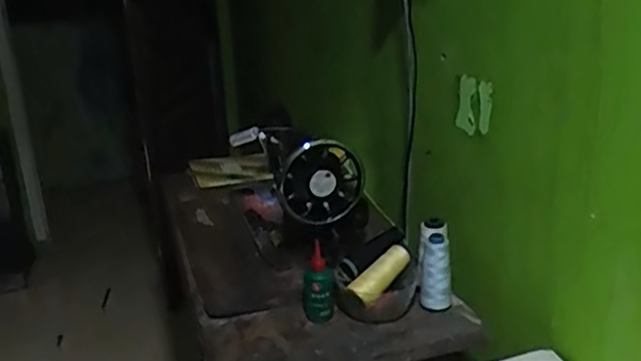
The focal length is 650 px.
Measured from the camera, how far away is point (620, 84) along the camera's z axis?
657mm

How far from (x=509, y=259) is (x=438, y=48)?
0.330 metres

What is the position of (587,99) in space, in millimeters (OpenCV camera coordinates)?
(293, -89, 711)

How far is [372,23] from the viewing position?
1.149 m

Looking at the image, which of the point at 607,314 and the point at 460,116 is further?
the point at 460,116

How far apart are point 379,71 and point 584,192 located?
56.7 centimetres

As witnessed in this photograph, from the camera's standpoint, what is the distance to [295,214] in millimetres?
971

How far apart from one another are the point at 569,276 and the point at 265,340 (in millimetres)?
403

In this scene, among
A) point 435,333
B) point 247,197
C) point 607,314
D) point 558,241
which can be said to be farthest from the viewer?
point 247,197

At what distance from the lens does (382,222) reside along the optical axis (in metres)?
1.066

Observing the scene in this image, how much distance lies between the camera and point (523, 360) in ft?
2.664

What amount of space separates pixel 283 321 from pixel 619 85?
1.749 feet

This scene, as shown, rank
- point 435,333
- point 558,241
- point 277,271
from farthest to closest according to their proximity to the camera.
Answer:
1. point 277,271
2. point 435,333
3. point 558,241

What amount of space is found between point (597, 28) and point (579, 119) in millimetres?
109

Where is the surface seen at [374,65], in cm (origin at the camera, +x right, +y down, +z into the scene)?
(10.2, -21.7, 122.5)

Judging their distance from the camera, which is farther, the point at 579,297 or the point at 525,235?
the point at 525,235

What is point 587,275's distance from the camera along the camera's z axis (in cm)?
74.1

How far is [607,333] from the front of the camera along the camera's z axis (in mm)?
718

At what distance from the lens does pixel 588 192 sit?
0.726m

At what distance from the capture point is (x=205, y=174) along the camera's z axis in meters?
1.392

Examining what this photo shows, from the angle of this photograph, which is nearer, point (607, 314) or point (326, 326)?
point (607, 314)

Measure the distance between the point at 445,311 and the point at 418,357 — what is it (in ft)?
0.312

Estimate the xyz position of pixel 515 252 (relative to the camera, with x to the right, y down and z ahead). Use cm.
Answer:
(26.3, 9.7, 87.1)
